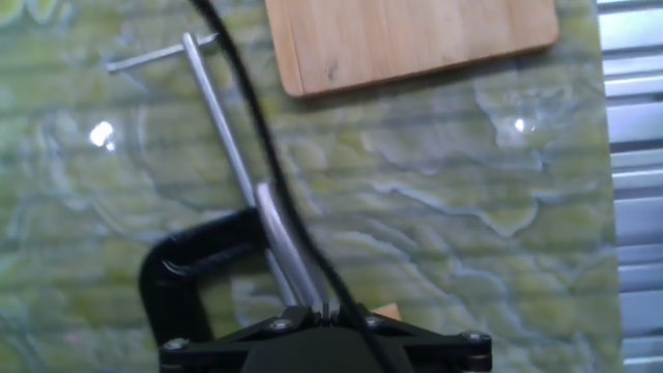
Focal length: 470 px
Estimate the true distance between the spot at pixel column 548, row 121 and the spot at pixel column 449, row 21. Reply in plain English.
The direct distance between the spot at pixel column 548, row 121 and the spot at pixel column 449, row 21 works out to 12.1 cm.
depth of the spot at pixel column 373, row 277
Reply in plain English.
The camera's distance to the spot at pixel column 373, row 277 comes out to 40.7 cm.
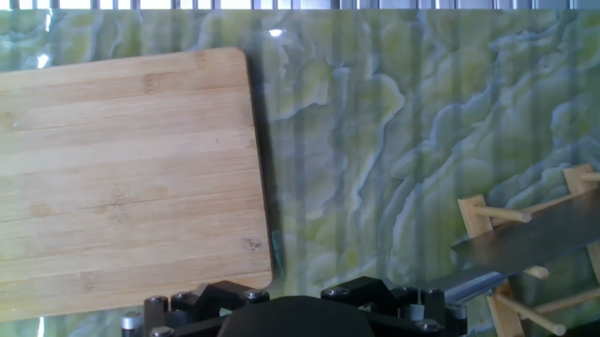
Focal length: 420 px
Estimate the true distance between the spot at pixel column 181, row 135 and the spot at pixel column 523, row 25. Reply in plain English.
The direct distance between the spot at pixel column 181, row 135 and the spot at pixel column 523, row 25 works out to 35.6 cm.
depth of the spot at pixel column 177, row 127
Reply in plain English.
The camera's distance to the spot at pixel column 177, row 127 comes out to 40.4 cm.
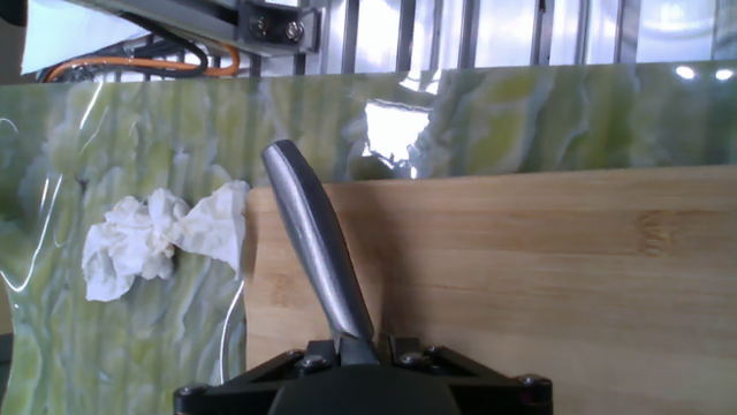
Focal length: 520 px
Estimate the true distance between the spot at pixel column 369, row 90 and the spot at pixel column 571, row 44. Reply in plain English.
The direct distance between the spot at pixel column 369, row 90 and the spot at pixel column 571, row 44 works out to 11.8 cm.
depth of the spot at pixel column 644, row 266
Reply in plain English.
The camera's distance to the spot at pixel column 644, row 266 comes out to 22.5 cm.
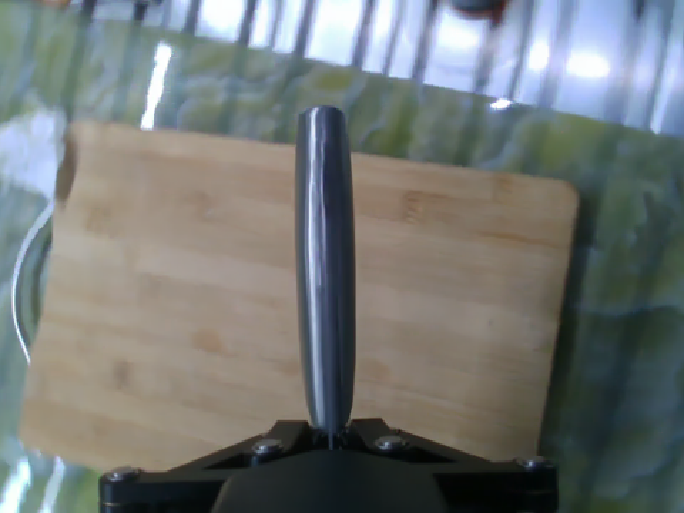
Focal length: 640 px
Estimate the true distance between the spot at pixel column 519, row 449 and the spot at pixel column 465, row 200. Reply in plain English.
The direct distance between the spot at pixel column 519, row 449 and the spot at pixel column 465, row 200 works out to 14.8 cm.
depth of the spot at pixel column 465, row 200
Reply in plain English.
The camera's distance to the spot at pixel column 465, row 200 comes out to 38.1 cm.
